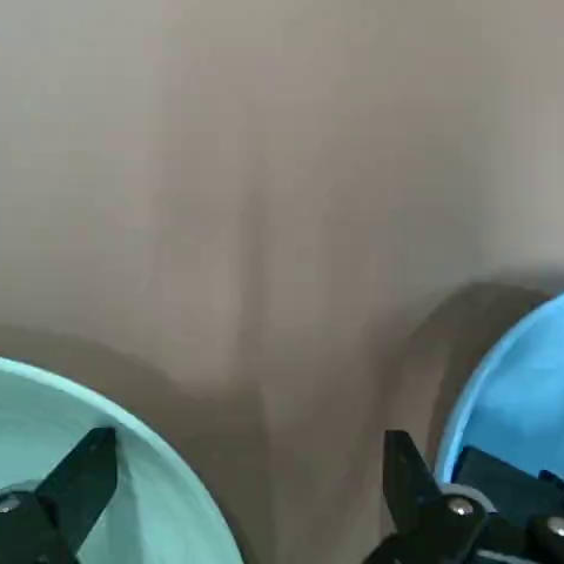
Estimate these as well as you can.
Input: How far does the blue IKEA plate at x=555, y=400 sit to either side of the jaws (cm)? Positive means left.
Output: -13.2
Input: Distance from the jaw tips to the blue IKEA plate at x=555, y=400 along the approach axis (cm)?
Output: 4.8
